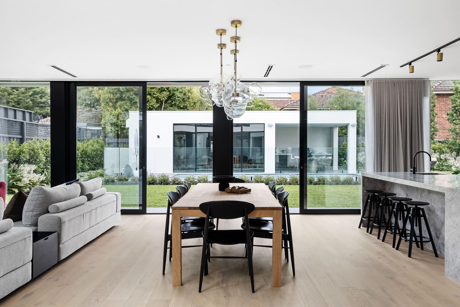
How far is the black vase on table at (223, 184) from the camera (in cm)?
415.6
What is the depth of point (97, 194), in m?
4.707
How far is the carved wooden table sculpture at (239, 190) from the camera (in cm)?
394.7
